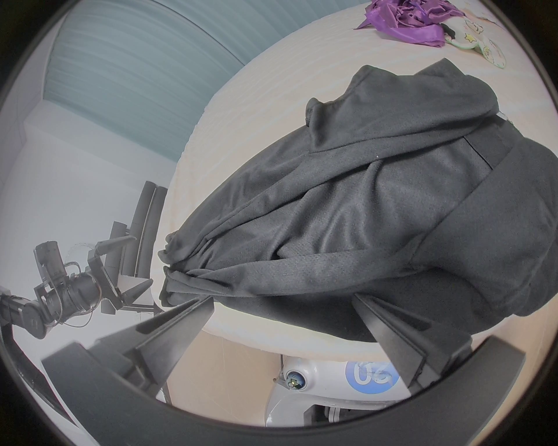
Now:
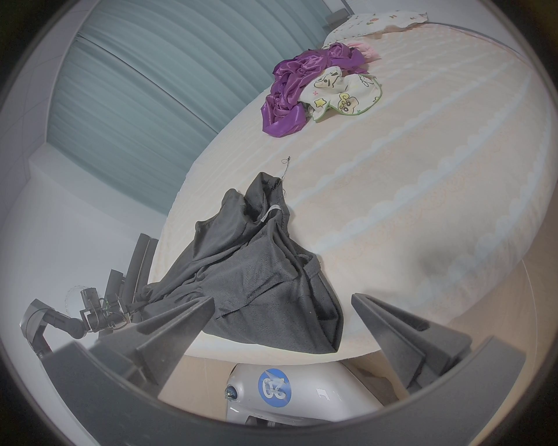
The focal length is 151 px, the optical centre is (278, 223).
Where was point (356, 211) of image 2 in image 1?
out of view
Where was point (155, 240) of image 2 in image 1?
[162, 188]
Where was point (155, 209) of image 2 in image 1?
[163, 154]
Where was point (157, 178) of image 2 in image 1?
[167, 118]
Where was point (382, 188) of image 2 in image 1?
out of view
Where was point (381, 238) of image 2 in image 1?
out of view
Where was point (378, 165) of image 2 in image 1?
out of view
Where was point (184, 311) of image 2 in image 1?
on the gripper
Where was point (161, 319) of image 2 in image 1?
on the gripper
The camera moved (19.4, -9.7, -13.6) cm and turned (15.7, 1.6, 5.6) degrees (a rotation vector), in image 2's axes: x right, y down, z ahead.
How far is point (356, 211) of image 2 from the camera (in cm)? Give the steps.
Same point in image 1: out of view, so can't triangulate
Depth ≈ 13.7 cm
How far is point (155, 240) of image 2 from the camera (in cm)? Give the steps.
Same point in image 1: (162, 188)
Lens distortion: too large to triangulate
Depth ≈ 181.3 cm
